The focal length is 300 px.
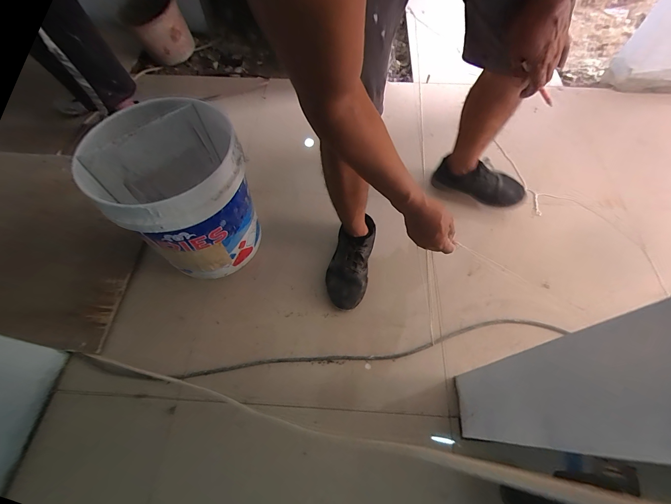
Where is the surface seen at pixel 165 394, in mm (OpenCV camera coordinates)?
(-367, 306, 654)

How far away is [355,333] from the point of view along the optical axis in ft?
2.439

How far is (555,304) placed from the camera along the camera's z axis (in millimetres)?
777

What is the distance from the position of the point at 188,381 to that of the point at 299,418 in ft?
0.851

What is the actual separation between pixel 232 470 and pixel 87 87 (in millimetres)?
1169

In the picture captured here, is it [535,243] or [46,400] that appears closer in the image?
[46,400]

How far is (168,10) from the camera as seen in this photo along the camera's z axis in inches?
48.99

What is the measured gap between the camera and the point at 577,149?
1044 mm

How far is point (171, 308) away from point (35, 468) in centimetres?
36.5

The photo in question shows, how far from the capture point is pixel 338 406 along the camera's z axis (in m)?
0.654

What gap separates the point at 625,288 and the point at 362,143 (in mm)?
830

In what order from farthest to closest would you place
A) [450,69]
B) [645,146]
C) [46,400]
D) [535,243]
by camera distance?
[450,69] > [645,146] > [535,243] > [46,400]

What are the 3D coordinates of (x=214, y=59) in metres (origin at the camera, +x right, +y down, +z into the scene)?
(-0.565, -0.895, 1.411)

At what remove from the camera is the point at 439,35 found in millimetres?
1308

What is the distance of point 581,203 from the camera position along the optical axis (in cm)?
92.5

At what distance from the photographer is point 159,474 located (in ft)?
1.978

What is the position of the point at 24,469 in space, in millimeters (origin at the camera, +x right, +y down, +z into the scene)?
(-602, 420, 587)

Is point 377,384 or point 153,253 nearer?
point 377,384

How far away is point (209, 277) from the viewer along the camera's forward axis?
0.789 metres

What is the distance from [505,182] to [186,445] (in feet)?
3.329

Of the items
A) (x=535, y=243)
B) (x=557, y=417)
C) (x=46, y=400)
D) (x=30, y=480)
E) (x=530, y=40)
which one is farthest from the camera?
(x=535, y=243)

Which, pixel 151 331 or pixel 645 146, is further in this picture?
pixel 645 146

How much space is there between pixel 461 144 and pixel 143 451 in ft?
3.284
